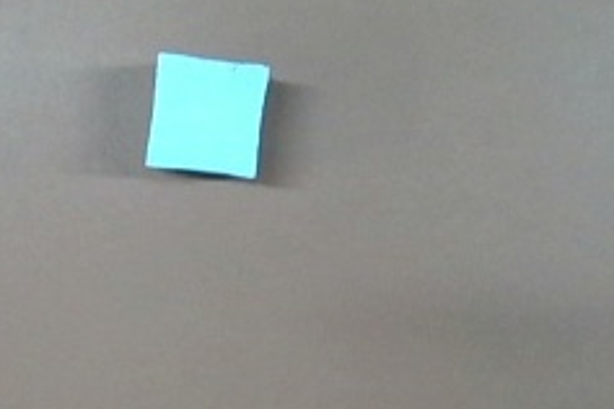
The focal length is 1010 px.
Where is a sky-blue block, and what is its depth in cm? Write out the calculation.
Position in the image: (205, 104)
Endpoints: (200, 171), (214, 60)
Span in the image = √((214 - 200)² + (171 - 60)²) = 112 px
Actual span ≈ 5.7 cm
Depth = focal length × actual span / span in the image = 1010 × 5.7 / 112 = 51.4 cm
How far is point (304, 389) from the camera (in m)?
0.610
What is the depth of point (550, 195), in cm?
58.4
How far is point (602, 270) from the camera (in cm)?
58.9
